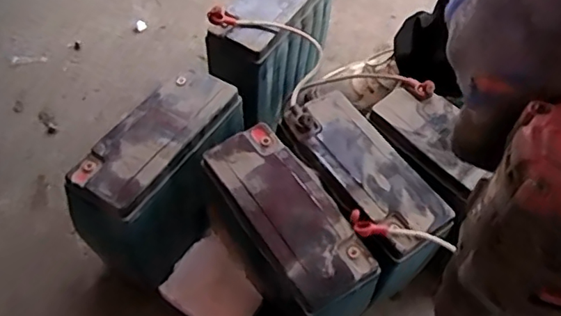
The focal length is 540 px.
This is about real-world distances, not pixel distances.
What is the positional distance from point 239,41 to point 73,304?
32.6 cm

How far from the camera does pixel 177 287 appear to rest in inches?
22.09

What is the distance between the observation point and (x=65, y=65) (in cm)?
74.9

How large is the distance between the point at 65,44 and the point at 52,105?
109mm

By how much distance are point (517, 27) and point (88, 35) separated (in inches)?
27.92

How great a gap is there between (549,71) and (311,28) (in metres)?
0.488

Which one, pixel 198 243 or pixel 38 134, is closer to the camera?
pixel 198 243

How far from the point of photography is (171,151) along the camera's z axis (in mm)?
487

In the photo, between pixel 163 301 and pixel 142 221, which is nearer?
pixel 142 221

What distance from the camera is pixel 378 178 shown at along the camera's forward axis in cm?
48.5

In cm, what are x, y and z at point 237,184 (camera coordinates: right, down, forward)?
(-3.7, 2.3, 47.1)

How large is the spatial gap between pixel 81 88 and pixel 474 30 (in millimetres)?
626

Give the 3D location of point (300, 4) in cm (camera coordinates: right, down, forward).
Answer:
(2.3, -17.8, 62.4)

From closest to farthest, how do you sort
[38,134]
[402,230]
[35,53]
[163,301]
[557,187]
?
[557,187] → [402,230] → [163,301] → [38,134] → [35,53]

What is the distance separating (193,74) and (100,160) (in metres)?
0.134

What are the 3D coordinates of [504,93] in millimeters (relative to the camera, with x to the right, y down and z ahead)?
(82, -24, 198)

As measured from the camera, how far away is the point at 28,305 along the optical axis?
0.548 m

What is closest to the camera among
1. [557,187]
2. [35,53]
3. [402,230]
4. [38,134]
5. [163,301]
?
[557,187]

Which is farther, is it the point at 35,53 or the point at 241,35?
the point at 35,53

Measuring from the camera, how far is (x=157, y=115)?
51.3 cm

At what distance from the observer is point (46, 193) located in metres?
0.632

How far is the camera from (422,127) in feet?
1.723

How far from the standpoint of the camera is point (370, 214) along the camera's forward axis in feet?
1.520
